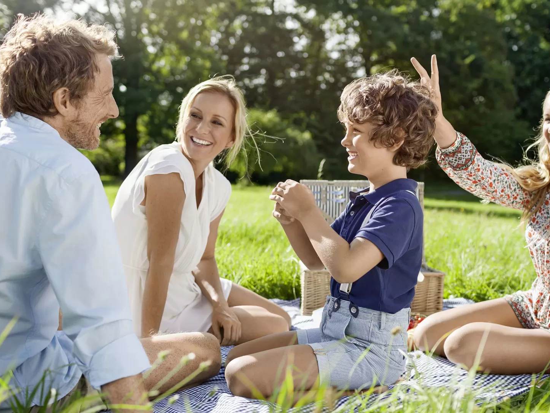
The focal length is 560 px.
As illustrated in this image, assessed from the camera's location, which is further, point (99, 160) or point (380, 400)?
point (99, 160)

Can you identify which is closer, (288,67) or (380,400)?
(380,400)

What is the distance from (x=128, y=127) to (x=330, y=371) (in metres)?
23.4

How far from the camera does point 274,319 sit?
3343 mm

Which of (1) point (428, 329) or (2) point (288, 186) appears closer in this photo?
(2) point (288, 186)

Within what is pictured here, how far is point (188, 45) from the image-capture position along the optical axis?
992 inches

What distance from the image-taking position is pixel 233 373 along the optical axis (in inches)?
87.5

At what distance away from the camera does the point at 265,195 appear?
14.4 m

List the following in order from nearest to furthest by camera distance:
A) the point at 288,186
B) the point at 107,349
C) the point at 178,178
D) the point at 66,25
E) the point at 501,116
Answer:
1. the point at 107,349
2. the point at 66,25
3. the point at 288,186
4. the point at 178,178
5. the point at 501,116

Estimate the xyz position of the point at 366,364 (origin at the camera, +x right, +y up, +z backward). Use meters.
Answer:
(0.36, -0.61, -2.17)

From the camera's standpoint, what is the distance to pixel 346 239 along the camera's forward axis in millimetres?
2322

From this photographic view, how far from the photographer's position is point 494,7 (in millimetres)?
33777

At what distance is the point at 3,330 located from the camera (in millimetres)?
1731

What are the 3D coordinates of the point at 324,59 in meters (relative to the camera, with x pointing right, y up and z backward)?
(2.35, 7.00, -26.83)

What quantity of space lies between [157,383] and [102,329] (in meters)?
0.86

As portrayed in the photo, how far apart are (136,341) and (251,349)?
1.11 m

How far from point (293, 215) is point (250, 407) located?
730 mm

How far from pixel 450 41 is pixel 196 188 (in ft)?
85.2

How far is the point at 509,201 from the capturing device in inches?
118

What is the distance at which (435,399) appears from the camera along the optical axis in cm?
166

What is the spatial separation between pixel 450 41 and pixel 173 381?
26.9 m

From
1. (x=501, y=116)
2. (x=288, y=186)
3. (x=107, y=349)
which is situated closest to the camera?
(x=107, y=349)

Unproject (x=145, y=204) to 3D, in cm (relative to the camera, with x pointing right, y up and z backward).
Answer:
(-64, 1, -285)
